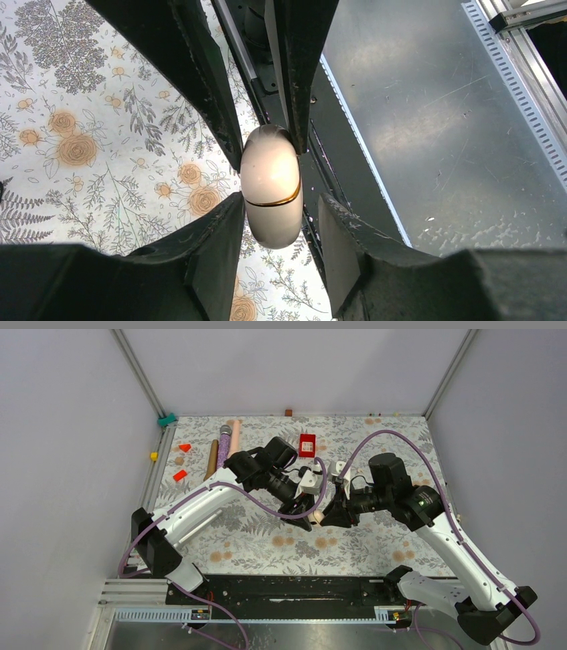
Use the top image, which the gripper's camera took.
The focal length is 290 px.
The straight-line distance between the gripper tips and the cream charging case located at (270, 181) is 4.7 cm.
